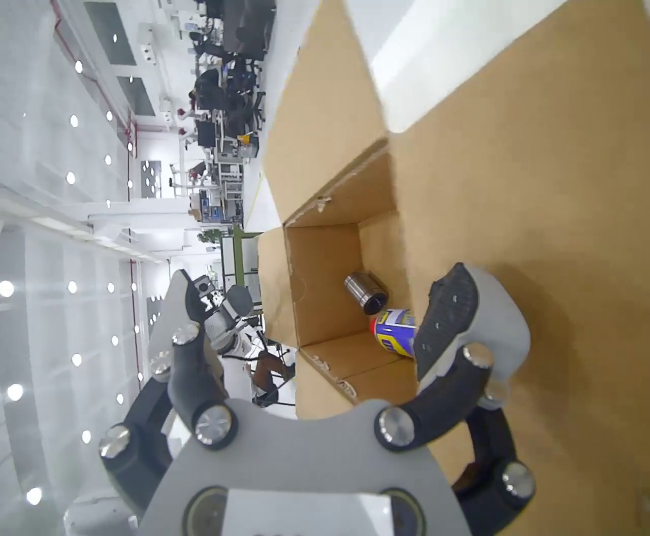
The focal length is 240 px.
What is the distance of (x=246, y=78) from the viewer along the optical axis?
4073 millimetres

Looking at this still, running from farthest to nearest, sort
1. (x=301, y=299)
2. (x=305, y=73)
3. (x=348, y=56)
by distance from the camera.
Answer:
(x=301, y=299) > (x=305, y=73) > (x=348, y=56)

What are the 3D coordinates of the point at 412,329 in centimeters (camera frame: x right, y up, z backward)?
(12.0, -8.2, -29.0)

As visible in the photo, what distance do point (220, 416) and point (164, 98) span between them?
7571 mm

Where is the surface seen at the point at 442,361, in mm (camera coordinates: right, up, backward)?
(40, -31, -73)

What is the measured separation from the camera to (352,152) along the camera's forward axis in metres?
0.19

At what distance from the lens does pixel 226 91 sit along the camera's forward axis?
4106 millimetres

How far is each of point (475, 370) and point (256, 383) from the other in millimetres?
3770

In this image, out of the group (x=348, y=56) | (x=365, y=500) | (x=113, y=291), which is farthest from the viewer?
(x=113, y=291)

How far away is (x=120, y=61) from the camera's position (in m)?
4.77

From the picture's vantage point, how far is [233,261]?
210.9cm

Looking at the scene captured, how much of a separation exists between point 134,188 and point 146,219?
1354mm

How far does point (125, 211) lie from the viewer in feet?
17.09

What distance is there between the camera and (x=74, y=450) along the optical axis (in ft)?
12.23

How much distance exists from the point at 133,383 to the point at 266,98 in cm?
689.2

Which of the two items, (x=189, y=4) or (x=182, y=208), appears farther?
(x=182, y=208)

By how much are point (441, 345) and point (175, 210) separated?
21.012 feet

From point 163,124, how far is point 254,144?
3273 mm

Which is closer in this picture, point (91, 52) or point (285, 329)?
point (285, 329)

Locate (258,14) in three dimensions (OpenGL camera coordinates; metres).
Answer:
(-0.768, 3.532, -3.220)

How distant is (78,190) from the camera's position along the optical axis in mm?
4632

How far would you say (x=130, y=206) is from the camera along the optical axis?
5259mm

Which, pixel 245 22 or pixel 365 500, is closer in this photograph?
pixel 365 500
